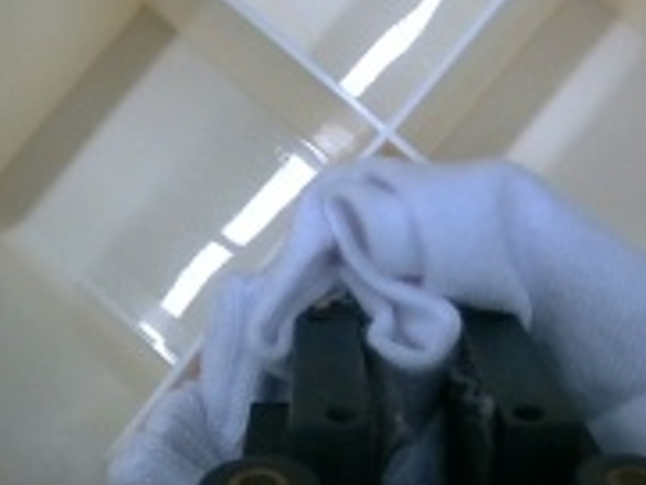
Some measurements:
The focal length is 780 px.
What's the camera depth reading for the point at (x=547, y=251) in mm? 90 millimetres
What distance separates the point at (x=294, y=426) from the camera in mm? 73 millimetres
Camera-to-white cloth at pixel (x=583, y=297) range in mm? 89 millimetres
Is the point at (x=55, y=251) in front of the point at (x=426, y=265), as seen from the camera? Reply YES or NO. NO
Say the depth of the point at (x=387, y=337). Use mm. 88 millimetres
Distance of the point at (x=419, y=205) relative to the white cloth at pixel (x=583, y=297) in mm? 22 millimetres
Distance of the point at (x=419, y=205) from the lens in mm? 90 millimetres
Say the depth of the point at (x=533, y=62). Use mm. 152 millimetres
